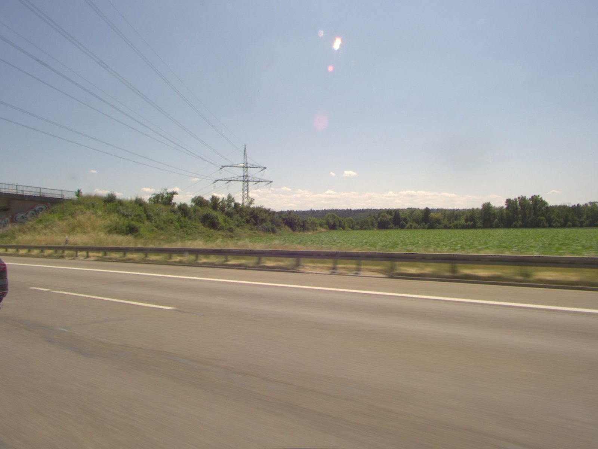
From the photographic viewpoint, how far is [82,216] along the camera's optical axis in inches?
1576

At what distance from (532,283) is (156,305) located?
9.92 meters

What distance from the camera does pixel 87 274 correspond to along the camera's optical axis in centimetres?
1419

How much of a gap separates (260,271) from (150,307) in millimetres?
7639

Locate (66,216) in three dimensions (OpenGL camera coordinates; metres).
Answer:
(-26.25, 0.85, -41.46)

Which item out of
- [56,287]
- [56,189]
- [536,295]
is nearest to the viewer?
[536,295]

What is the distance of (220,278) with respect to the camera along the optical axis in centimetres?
1252

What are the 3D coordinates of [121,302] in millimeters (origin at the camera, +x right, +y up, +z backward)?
(-4048, -1706, -8339)

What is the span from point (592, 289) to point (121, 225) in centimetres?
3984

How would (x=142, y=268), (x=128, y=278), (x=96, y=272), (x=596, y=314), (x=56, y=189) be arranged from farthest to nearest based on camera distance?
(x=56, y=189) → (x=142, y=268) → (x=96, y=272) → (x=128, y=278) → (x=596, y=314)

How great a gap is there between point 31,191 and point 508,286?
182 feet

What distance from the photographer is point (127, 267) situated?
17280 millimetres

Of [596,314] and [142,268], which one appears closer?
[596,314]

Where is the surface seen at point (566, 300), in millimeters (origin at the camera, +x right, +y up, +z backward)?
(6009, -1643, -8204)

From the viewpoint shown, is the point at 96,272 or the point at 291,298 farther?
the point at 96,272

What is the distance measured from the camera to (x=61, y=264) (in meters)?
18.8

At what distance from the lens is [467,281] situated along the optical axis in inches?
435

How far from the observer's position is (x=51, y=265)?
18454 mm

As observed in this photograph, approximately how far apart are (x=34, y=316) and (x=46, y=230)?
38.3 meters

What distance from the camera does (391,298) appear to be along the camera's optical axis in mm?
8506

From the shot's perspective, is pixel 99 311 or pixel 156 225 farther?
pixel 156 225

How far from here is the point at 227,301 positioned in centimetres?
828

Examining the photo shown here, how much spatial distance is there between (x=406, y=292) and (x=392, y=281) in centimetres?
217
